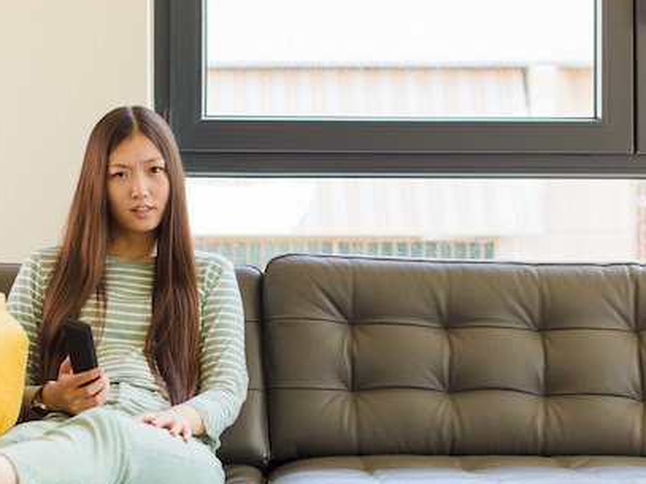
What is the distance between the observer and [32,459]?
141 cm

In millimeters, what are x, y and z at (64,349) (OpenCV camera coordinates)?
(-515, 215, 2041)

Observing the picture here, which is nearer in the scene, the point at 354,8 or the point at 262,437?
the point at 262,437

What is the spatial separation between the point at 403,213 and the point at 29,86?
1098 millimetres

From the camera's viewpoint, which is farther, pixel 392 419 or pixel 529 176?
pixel 529 176

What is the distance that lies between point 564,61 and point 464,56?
28cm

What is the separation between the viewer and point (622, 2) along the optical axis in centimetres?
294

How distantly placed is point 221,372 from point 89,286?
33cm

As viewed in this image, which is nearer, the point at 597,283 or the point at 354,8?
the point at 597,283

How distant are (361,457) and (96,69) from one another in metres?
1.22

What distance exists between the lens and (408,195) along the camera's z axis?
9.82ft

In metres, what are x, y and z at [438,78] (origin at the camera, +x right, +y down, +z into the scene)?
(0.32, -0.46, 2.96)

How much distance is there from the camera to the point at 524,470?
2.06m

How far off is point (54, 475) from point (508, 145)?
5.96ft

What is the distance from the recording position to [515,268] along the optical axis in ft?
8.09

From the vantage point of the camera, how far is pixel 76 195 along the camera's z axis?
7.03 ft

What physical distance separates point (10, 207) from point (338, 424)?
3.43 ft

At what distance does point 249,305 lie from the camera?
2353 millimetres

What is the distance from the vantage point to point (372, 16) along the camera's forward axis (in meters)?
2.95

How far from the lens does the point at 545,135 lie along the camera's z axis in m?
2.91

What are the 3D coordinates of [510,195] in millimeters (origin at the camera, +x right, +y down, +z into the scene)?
(544, -134, 3067)
